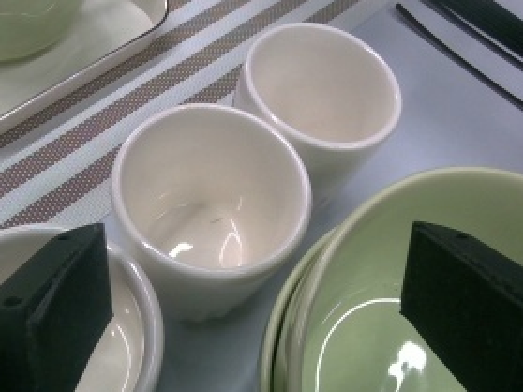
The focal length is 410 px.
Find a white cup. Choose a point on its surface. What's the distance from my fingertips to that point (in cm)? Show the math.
Where the fingertips would meet: pixel (252, 247), depth: about 11.4 cm
White cup: pixel (317, 85), depth: about 18.7 cm
Forward = object depth - fingertip depth = 18.7 - 11.4 = 7.3 cm
Right of the fingertips: about 3.6 cm
Down from the fingertips: about -7.0 cm
Distance = sqrt(forward^2 + right^2 + down^2) = sqrt(7.3^2 + 3.6^2 + (-7.0)^2) = 10.7 cm
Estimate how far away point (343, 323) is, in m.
0.154
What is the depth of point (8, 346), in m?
0.065
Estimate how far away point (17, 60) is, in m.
0.213
